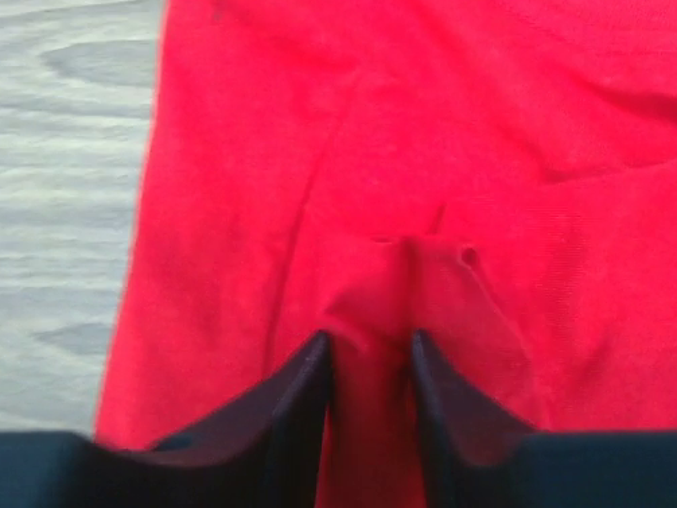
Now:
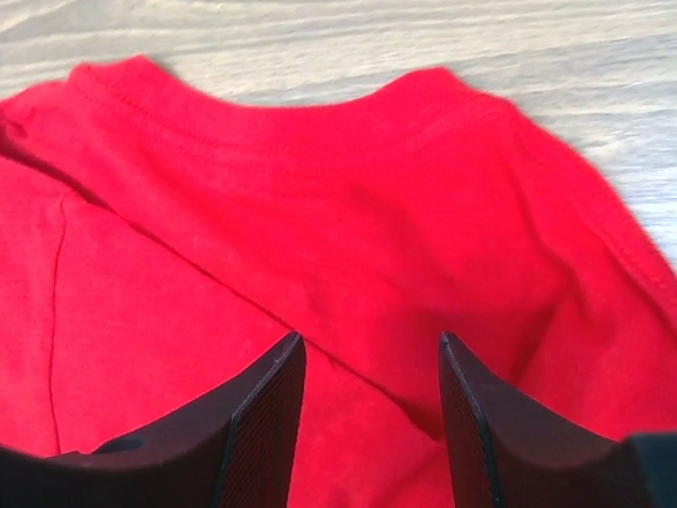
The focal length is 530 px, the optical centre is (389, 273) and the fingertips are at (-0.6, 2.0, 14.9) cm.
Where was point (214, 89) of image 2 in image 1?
out of view
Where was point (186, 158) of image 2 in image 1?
[554, 40]
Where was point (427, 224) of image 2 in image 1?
out of view
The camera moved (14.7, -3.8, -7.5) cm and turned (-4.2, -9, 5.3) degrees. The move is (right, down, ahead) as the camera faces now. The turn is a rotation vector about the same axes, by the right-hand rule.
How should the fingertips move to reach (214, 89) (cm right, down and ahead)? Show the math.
Match in image 1: out of view, so can't triangulate
Depth: about 21.1 cm
Right of the camera = (x - centre x) * depth / focal length = (214 - 389) * 21.1 / 530 = -7.0 cm
Down from the camera = (y - centre y) * depth / focal length = (89 - 273) * 21.1 / 530 = -7.3 cm
From the fingertips = (right, down, depth) - fingertips = (-7.0, -7.3, 21.1) - (-0.6, 2.0, 14.9) = (-6.4, -9.3, 6.2) cm
Would closing now pinch that exact spot? no
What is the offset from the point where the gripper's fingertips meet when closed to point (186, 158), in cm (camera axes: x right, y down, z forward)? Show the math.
Match in image 1: (554, 40)
Lens distortion: small
Corrected for the turn = (554, 40) rotated by (4.2, 9, -5.3) degrees = (632, -45)
Parallax in x = 632 - 186 = 446 px
Pixels from centre = 632 - 389 = 243 px
Depth = (focal length * move right - pixels from centre * move ahead) / parallax = (530 * 14.7 - 243 * (-7.5)) / 446 = (7791 - (-1822.5)) / 446 = 9613.5 / 446 = 21.6 cm
Right of the camera = (x - centre x) * depth / focal length = (186 - 389) * 21.6 / 530 = -8.3 cm
Down from the camera = (y - centre y) * depth / focal length = (158 - 273) * 21.6 / 530 = -4.7 cm
From the fingertips = (right, down, depth) - fingertips = (-8.3, -4.7, 21.6) - (-0.6, 2.0, 14.9) = (-7.7, -6.7, 6.7) cm
Would closing now pinch that exact spot? no
